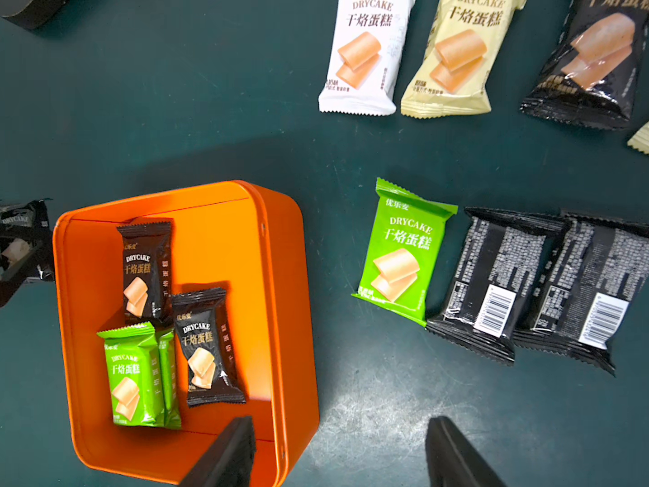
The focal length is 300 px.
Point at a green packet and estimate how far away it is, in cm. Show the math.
Position in the image: (406, 240)
Edges: (369, 243), (435, 261)
Span in pixels = √((435 − 369)² + (261 − 243)²) = 68 px
Actual span ≈ 4.3 cm
Depth = focal length × actual span ÷ span in pixels = 300 × 4.3 ÷ 68 = 19.0 cm
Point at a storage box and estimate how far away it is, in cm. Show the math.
Position in the image: (237, 223)
Edges: (63, 355), (311, 333)
Span in pixels = √((311 − 63)² + (355 − 333)²) = 249 px
Actual span ≈ 19.9 cm
Depth = focal length × actual span ÷ span in pixels = 300 × 19.9 ÷ 249 = 24.0 cm
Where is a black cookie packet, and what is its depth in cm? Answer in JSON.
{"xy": [599, 266], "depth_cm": 16.2}
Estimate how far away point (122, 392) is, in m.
0.26
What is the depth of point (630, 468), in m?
0.18
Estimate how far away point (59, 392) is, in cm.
33.3
